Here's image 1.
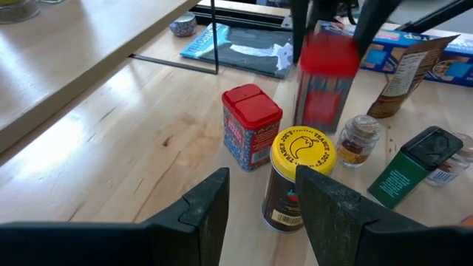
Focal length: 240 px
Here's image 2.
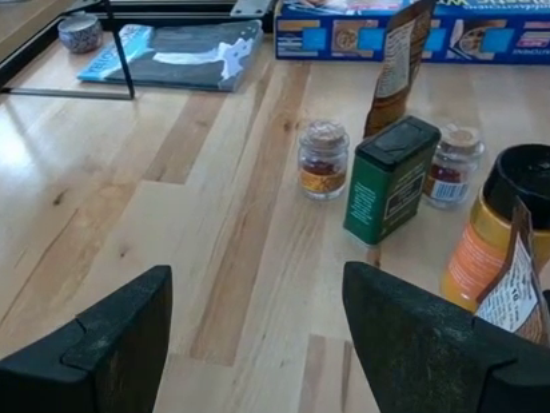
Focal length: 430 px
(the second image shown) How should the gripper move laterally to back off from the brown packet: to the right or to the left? Left
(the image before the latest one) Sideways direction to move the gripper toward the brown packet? Right
